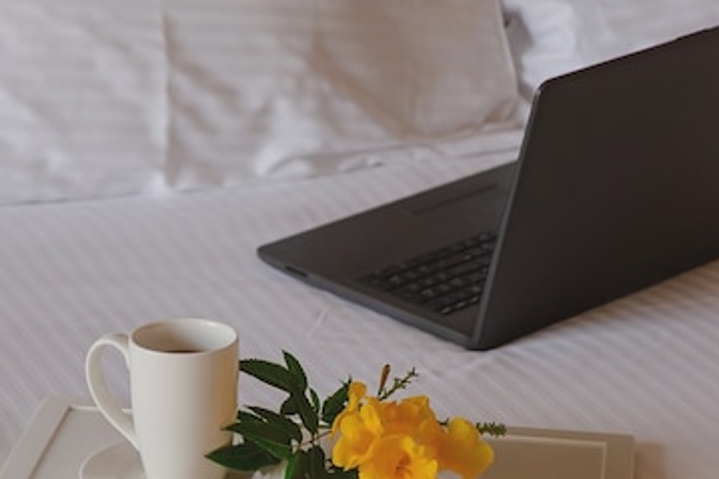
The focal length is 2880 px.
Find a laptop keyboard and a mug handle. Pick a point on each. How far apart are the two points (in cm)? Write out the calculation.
Laptop keyboard: at (439, 275), depth ≈ 239.9 cm
Mug handle: at (103, 387), depth ≈ 195.4 cm
Difference in the image plane ≈ 25.7 cm
Depth difference = 239.9 - 195.4 = 44.5 cm
Straight-line distance = √(difference in the image plane² + depth difference²) = √(25.7² + 44.5²) = 51.4 cm
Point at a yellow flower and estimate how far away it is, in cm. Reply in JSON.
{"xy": [411, 465], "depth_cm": 186.8}
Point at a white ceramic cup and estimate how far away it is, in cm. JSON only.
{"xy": [173, 397], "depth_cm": 187.9}
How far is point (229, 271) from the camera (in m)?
2.443
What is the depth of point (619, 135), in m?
2.250
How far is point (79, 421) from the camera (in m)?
2.057
